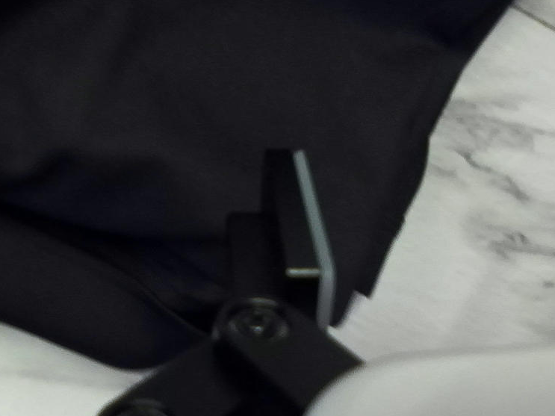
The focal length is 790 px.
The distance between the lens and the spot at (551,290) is 37 cm.
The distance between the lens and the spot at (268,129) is 28 cm.
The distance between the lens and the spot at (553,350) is 8 cm.
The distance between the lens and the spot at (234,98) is 27 cm.
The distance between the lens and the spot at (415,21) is 29 cm.
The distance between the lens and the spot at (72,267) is 27 cm.
